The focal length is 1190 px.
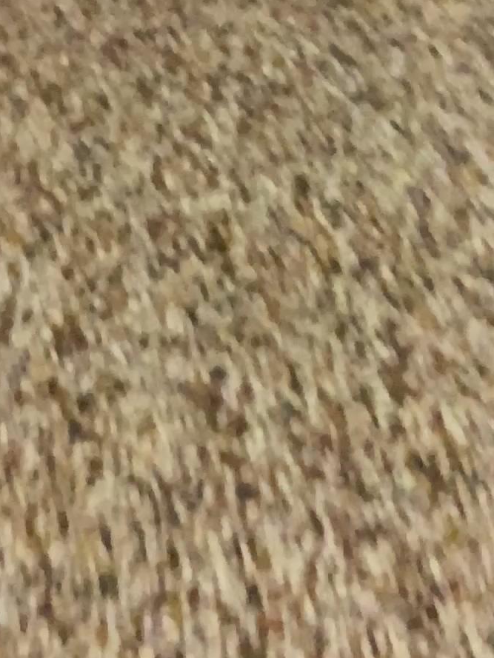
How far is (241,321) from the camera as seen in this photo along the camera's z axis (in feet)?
4.89

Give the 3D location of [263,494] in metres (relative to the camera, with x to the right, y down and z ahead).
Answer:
(0.02, 0.18, 1.34)

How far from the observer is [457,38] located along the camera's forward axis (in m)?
1.76

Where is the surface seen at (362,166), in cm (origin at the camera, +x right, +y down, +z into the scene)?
(16, -22, 163)

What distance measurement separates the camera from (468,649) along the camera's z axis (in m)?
1.19

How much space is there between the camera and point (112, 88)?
5.96 feet

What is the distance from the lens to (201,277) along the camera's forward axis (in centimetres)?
155

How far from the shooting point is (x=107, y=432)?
142 centimetres

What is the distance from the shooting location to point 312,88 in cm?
174

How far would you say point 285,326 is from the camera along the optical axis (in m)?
1.48

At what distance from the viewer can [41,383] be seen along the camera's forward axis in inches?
58.3
